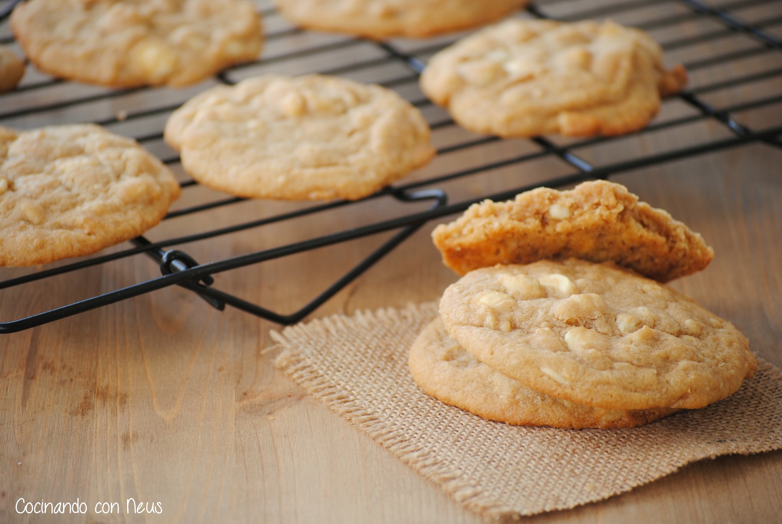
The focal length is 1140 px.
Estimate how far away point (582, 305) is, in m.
0.293
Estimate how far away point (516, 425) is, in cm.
29.7
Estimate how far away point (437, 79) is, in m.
0.414
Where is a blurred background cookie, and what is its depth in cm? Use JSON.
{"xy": [299, 138], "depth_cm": 37.0}
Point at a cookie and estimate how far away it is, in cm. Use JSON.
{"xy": [595, 336], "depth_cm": 28.7}
